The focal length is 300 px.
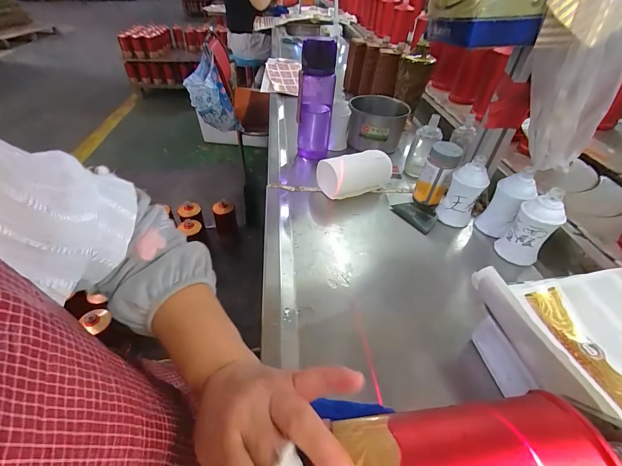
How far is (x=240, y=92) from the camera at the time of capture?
173.3cm

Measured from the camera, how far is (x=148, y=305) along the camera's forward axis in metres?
0.27

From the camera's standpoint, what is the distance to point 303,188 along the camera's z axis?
0.59m

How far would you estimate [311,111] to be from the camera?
627 millimetres

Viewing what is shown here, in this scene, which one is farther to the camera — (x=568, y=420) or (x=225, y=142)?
(x=225, y=142)

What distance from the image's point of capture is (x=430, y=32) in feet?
1.56

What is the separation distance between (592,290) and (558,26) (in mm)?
314

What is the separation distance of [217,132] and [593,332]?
218.5 cm

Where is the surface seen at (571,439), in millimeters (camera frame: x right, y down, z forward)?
(147, 118, 176)

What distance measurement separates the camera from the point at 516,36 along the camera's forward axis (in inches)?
15.33

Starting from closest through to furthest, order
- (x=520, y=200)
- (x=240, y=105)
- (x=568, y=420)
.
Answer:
(x=568, y=420)
(x=520, y=200)
(x=240, y=105)

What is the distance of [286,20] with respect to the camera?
1.92 metres

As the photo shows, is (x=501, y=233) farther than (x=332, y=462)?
Yes

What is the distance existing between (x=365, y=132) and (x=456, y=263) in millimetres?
346

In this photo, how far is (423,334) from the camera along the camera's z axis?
710 millimetres

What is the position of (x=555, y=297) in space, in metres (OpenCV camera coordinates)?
(0.274, 0.073, 0.352)

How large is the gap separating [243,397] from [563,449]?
18.6cm

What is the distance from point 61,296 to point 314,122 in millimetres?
554

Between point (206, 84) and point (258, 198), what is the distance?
0.83m

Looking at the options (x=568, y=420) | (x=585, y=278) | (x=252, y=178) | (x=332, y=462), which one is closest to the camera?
(x=332, y=462)

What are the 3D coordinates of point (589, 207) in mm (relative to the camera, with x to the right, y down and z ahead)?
(501, -44, 571)

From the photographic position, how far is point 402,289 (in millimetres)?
720

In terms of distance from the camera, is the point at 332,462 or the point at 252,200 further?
the point at 252,200
